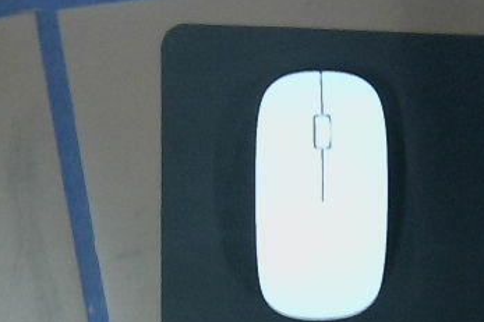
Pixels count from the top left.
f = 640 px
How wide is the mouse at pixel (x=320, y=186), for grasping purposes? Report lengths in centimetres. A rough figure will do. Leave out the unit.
6
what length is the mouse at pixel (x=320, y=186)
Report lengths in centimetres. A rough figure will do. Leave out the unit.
11
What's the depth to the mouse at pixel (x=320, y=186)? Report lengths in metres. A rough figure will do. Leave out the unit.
0.29
